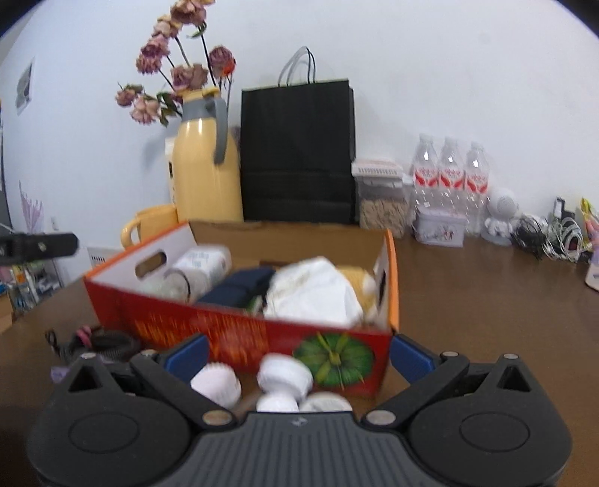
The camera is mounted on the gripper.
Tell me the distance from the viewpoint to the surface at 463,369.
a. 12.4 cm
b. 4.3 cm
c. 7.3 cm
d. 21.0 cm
c
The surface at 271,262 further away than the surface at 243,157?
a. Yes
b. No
b
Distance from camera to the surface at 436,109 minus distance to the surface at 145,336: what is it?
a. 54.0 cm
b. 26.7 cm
b
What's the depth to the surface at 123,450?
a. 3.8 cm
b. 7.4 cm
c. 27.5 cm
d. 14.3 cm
a
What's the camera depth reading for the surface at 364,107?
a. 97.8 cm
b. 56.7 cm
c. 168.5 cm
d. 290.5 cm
b
